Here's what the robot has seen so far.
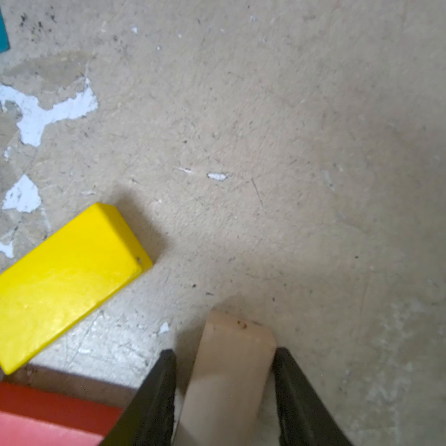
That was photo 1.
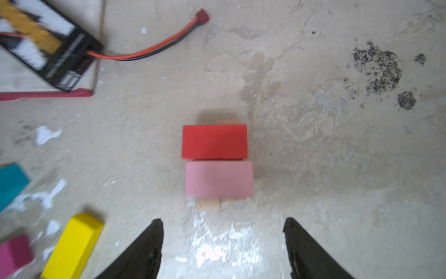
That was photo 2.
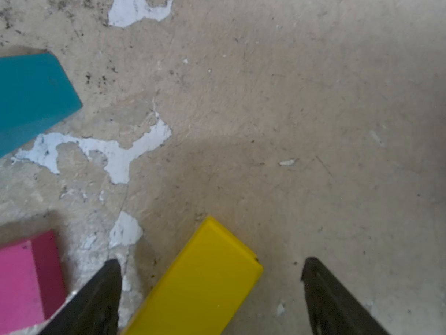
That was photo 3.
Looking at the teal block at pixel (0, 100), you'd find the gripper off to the right in this shot.
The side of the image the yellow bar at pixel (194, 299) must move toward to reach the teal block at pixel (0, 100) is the left.
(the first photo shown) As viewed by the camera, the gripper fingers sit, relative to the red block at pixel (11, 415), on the right.
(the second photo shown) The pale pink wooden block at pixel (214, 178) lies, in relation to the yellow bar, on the right side of it in the image.
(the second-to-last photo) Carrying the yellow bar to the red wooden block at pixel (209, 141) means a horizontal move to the right in the frame.
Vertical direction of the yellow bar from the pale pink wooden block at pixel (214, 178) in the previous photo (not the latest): down
